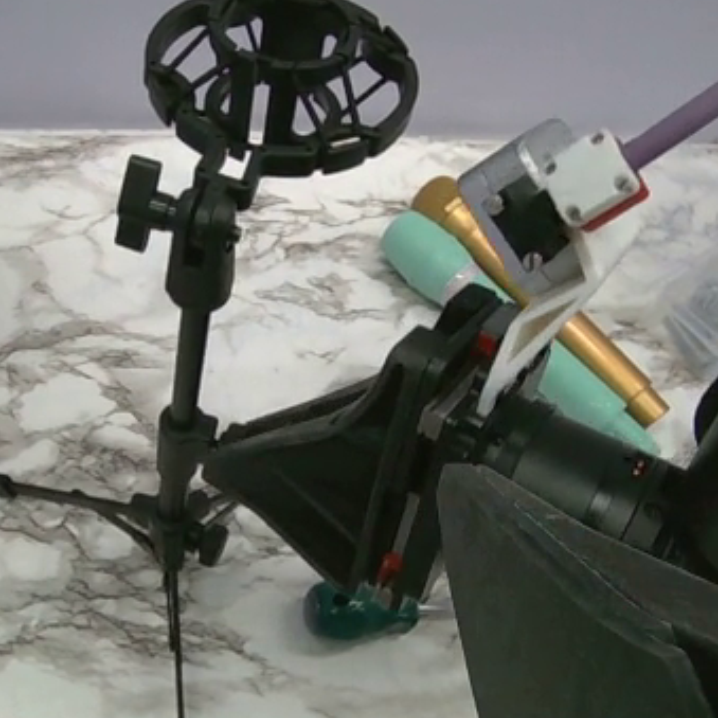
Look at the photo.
Q: What is the depth value of the small tripod stand located at (284, 39)?
A: 0.290 m
Q: Sideways move to line up with the small tripod stand located at (284, 39), please.
A: 0.017 m to the right
